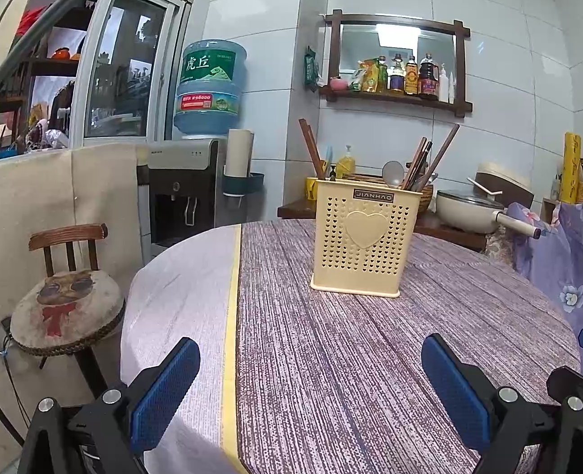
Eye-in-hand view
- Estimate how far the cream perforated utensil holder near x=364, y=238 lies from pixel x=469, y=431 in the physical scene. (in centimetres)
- 31.2 cm
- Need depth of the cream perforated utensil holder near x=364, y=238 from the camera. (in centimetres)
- 36.0 cm
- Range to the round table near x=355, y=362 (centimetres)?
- 24.1 cm
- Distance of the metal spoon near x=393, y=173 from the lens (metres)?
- 0.388 m
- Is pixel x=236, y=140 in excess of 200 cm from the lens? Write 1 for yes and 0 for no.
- 0
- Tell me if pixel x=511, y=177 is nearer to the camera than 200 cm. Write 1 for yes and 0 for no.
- 1
